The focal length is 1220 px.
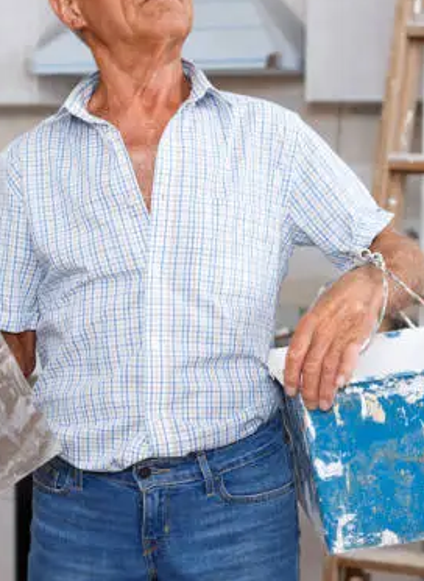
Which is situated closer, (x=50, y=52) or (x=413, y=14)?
(x=413, y=14)

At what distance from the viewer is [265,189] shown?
145 centimetres

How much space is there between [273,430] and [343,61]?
160 centimetres

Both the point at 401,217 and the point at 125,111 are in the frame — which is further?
the point at 401,217

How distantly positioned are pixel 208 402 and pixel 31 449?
0.21 meters

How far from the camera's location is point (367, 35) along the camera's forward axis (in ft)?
9.39

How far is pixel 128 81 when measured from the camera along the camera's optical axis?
1500 millimetres

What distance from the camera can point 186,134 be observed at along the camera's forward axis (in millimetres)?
1455

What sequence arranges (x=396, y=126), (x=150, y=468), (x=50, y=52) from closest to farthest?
(x=150, y=468) < (x=396, y=126) < (x=50, y=52)

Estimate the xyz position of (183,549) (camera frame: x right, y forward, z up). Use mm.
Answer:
(-33, 1384, -291)

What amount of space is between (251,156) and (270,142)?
3 centimetres

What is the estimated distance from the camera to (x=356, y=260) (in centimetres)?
142

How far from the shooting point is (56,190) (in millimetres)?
1477

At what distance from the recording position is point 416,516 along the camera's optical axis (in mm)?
1333

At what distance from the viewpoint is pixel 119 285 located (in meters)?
1.41

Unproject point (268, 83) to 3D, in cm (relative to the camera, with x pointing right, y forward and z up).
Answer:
(15, 330, 56)

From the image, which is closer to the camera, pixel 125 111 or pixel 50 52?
pixel 125 111

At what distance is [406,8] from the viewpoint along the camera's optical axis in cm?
242

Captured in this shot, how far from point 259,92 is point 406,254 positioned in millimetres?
1947

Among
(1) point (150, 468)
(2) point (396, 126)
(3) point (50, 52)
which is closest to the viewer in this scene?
(1) point (150, 468)

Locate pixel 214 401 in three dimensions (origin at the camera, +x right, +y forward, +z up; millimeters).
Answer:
(3, 1396, -126)

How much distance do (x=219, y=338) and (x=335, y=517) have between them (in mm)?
244

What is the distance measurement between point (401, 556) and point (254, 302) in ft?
3.35
